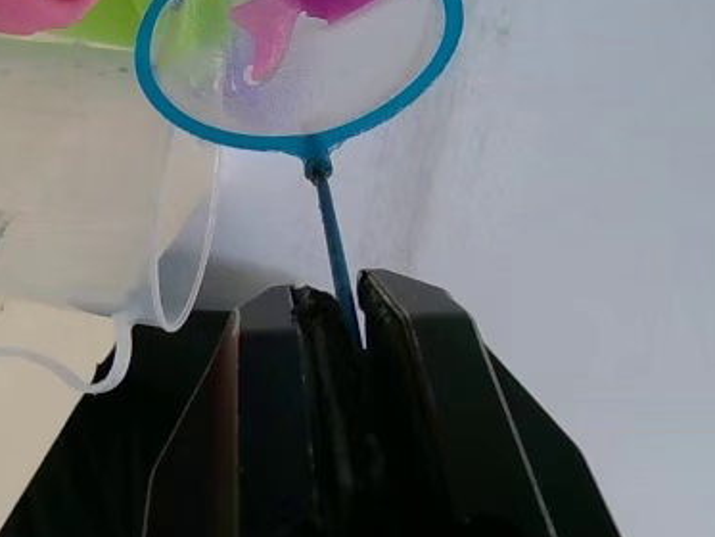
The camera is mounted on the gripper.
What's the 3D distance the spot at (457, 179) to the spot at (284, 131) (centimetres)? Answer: 66 cm
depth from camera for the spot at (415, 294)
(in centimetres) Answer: 8 cm
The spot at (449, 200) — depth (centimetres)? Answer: 82 cm
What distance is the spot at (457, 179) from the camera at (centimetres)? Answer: 82 cm
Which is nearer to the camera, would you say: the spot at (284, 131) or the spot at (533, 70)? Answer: The spot at (284, 131)
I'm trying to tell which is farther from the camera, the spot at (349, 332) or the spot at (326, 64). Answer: The spot at (326, 64)
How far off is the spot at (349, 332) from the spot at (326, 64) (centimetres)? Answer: 11 cm
